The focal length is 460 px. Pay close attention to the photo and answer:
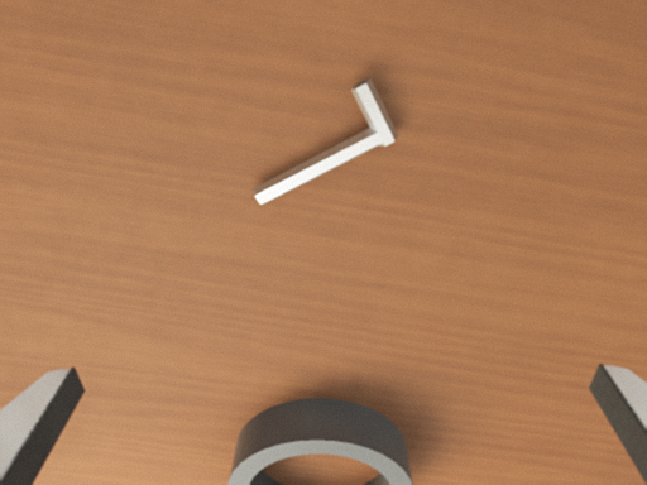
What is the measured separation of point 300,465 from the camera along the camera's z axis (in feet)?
0.869

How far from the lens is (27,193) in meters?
0.175

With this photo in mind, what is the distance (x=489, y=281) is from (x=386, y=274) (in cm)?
4.4

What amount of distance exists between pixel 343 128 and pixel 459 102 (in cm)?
4.0

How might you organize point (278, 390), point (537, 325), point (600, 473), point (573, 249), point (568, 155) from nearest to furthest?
point (568, 155) < point (573, 249) < point (537, 325) < point (278, 390) < point (600, 473)

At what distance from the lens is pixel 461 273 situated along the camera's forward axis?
0.625ft

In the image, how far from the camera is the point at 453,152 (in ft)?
0.533

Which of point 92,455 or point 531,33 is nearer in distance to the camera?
point 531,33

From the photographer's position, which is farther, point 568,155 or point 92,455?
point 92,455

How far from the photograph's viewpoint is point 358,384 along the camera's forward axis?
228mm

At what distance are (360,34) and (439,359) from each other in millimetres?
148

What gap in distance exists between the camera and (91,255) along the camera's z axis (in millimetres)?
189

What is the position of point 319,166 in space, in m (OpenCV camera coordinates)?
(-0.002, -0.027, 0.160)

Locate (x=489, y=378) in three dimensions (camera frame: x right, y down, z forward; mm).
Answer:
(81, 67, 223)

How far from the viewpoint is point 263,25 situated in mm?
142

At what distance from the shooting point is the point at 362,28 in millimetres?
142

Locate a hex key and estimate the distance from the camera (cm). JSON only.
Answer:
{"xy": [339, 152], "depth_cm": 15.7}

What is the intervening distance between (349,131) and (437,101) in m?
0.031
